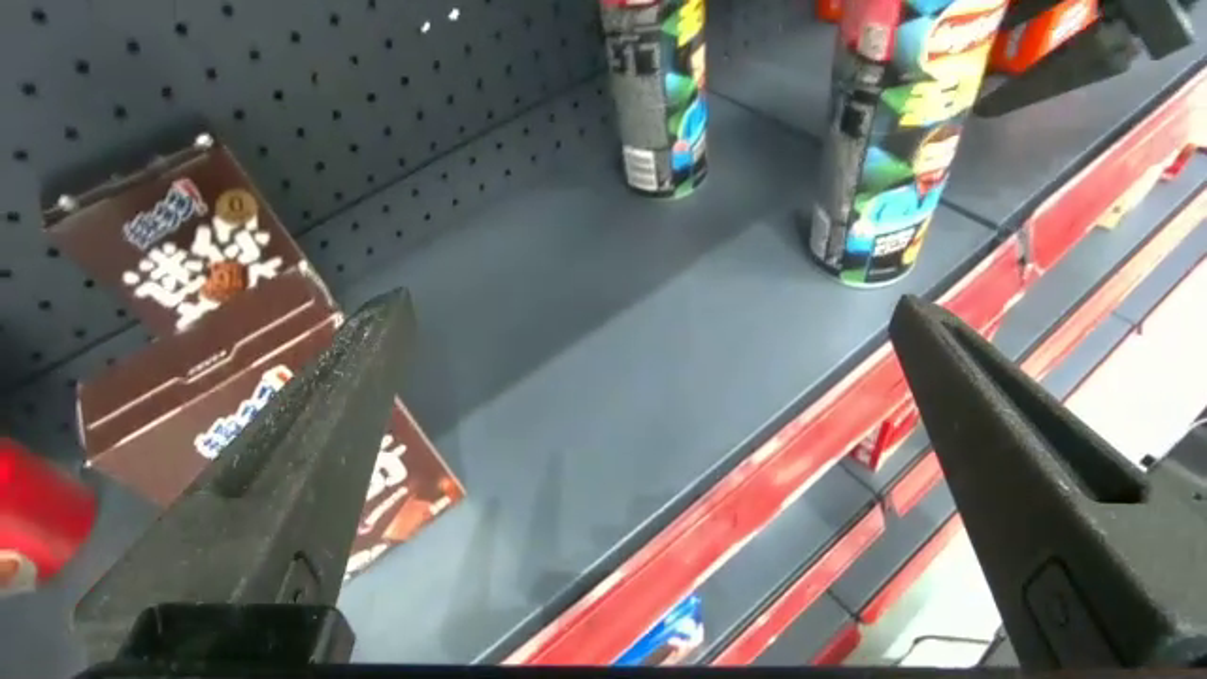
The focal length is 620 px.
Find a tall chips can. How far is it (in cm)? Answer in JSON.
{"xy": [676, 115], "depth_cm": 41.0}
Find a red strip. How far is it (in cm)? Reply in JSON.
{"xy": [811, 585], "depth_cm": 69.3}
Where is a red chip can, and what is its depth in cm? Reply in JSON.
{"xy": [48, 502], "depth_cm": 32.4}
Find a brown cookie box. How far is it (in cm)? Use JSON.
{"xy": [174, 234], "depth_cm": 31.9}
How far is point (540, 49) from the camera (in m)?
0.450
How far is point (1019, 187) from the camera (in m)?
0.436
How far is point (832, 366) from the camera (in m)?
0.358
